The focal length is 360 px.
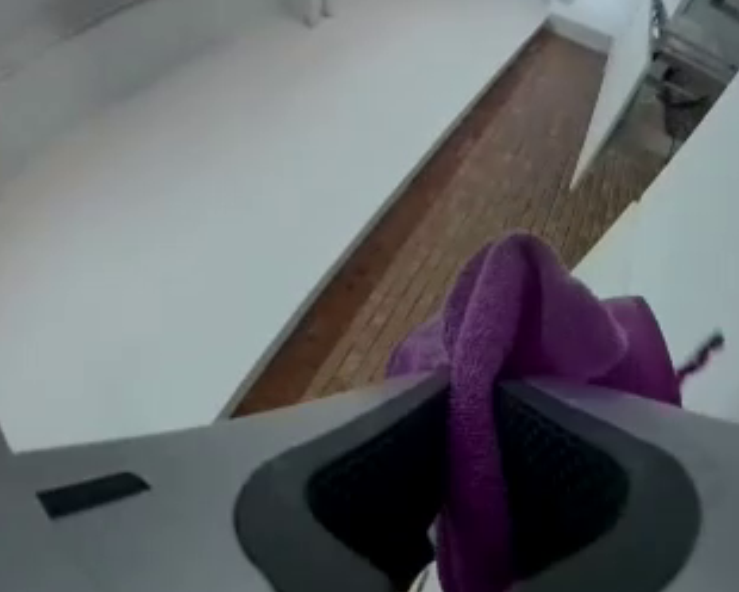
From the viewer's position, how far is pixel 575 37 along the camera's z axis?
92.49 inches

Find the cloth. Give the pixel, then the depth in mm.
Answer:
[537,318], 103 mm

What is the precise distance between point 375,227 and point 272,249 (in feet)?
1.417

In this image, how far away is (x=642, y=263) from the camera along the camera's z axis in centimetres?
38.5

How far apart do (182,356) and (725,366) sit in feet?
4.506

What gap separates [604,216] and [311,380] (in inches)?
60.52

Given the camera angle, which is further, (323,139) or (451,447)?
(323,139)

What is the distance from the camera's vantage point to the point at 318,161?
61.27 inches

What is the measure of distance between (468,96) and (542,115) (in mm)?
545

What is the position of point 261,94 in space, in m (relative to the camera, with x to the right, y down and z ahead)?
(-0.629, -1.022, 1.760)

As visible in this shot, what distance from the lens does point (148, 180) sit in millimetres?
1521

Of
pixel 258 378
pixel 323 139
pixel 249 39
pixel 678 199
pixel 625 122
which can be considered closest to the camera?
pixel 678 199

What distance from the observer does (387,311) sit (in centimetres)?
139.3

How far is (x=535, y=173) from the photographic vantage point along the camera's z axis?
1.664 meters

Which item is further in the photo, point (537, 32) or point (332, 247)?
point (537, 32)

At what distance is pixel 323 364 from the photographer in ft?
4.356

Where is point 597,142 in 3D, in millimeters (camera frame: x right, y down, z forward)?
(756, -497, 969)

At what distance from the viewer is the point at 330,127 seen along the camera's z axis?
5.392ft
